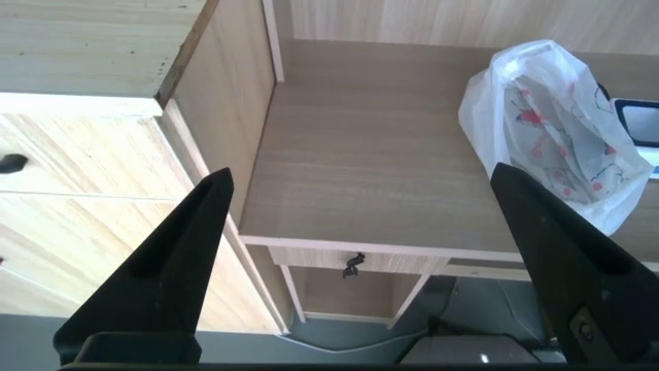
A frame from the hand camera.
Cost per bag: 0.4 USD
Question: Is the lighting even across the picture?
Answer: No, the lower left is much brighter.

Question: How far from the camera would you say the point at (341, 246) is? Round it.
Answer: roughly 18 inches

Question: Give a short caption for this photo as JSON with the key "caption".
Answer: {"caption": "A robot gripper over wooden furniture with a plastic bag on top"}

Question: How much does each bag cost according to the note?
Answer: Each bag costs 0.4 USD.

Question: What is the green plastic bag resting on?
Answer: The bag is white; it's on a wooden surface.

